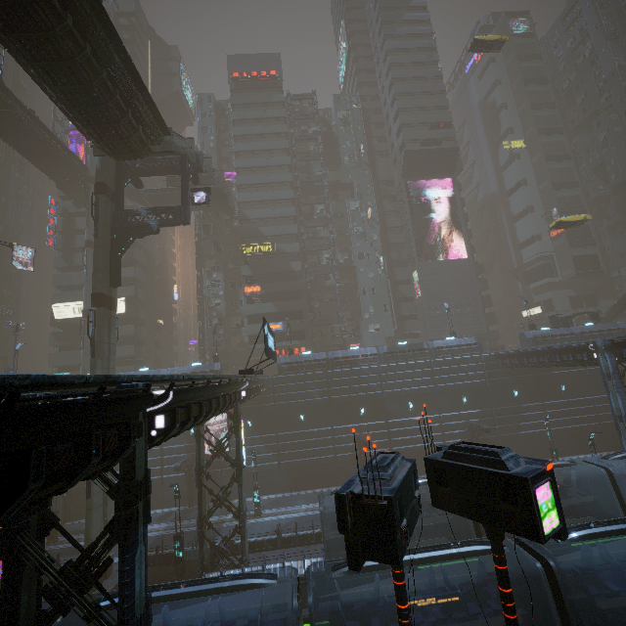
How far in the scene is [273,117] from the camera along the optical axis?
52281mm

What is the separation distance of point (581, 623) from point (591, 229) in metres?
69.2

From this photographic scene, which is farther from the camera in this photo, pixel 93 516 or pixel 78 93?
pixel 93 516

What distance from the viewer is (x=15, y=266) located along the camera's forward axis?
58.8 metres

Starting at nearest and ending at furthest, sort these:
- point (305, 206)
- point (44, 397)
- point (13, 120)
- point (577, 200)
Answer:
point (44, 397), point (13, 120), point (305, 206), point (577, 200)

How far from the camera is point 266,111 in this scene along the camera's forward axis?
52281 mm

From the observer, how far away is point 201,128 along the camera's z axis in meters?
53.0

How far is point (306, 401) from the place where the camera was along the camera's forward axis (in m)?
34.2

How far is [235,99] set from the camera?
52.5m

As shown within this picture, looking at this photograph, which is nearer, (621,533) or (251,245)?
(621,533)

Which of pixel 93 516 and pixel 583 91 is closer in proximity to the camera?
pixel 93 516

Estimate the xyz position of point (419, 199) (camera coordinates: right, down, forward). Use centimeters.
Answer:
(2289, -2457, 6750)

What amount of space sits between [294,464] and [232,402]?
19174 millimetres

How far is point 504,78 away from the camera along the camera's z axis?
2677 inches

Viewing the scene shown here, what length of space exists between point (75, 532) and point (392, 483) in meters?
35.5

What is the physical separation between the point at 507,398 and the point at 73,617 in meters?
39.0

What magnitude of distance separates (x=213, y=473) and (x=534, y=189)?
7536 centimetres

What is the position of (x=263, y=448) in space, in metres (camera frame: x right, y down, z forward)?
(-5.22, 14.32, 33.09)

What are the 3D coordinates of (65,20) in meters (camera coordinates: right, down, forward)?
(-11.17, -13.20, 14.10)

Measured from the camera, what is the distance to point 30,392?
340 inches

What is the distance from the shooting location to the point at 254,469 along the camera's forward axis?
107ft

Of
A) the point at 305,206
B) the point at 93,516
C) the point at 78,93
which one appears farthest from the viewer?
the point at 305,206

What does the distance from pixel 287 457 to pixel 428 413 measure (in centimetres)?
1621
